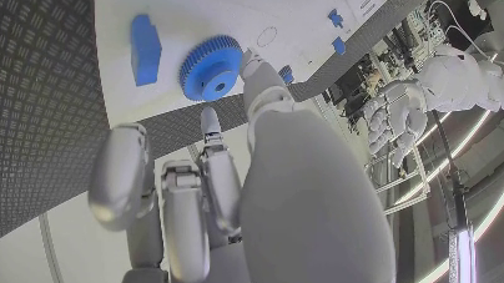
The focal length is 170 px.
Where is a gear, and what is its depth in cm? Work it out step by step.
Position in the image: (211, 66)
Opposite edges: (185, 95), (237, 43)
Size in pixels = √((237 - 185)² + (95 - 43)²) = 74 px
Real size ≈ 5.7 cm
Distance = focal length · real size / size in pixels = 170 · 5.7 / 74 = 13.1 cm
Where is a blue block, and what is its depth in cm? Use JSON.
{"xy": [145, 49], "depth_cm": 6.5}
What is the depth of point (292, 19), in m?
0.161
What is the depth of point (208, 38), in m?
0.119
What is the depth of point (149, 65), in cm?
7.2
